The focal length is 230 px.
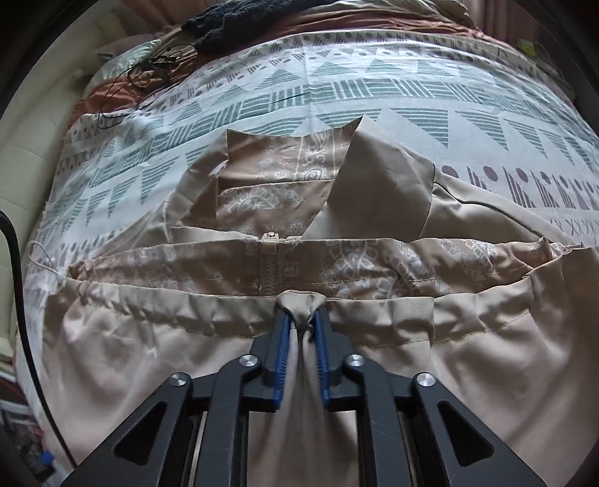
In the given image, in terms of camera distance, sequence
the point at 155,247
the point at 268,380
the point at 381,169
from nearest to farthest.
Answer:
the point at 268,380, the point at 381,169, the point at 155,247

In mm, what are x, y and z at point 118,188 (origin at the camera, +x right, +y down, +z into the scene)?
(-278, -106, 253)

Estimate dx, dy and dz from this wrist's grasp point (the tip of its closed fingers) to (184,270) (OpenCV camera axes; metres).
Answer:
(-0.078, -0.029, 0.007)

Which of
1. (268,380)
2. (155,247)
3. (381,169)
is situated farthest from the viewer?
(155,247)

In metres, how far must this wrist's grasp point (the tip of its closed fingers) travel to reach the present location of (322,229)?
0.054

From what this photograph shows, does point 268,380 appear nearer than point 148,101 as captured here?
Yes

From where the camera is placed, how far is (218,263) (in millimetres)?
130

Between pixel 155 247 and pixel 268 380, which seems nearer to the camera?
pixel 268 380

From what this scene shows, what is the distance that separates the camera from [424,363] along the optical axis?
9.0 cm

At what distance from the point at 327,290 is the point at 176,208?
0.434ft

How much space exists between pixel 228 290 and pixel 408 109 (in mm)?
242

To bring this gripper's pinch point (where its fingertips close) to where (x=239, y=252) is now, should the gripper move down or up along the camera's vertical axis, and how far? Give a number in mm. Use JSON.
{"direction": "up", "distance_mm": 40}

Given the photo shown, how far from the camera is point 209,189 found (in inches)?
6.30

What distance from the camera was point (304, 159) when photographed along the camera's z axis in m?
0.167

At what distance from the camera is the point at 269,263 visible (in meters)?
0.124

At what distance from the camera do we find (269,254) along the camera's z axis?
0.124 m

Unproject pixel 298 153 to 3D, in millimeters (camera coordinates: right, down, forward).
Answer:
(-4, -84, 172)

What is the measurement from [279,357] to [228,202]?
0.123 metres

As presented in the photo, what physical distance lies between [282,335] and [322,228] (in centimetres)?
6.5

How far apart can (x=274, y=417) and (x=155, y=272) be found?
0.127 meters

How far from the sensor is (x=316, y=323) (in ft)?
0.332

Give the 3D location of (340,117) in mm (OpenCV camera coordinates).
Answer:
(38, -142, 198)

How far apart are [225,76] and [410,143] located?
0.391 m

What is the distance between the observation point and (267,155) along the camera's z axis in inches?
6.98

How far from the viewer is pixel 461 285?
0.340ft

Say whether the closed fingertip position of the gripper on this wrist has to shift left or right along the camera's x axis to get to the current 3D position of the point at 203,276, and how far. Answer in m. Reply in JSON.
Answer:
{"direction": "left", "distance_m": 0.062}

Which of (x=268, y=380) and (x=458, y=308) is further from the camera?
(x=458, y=308)
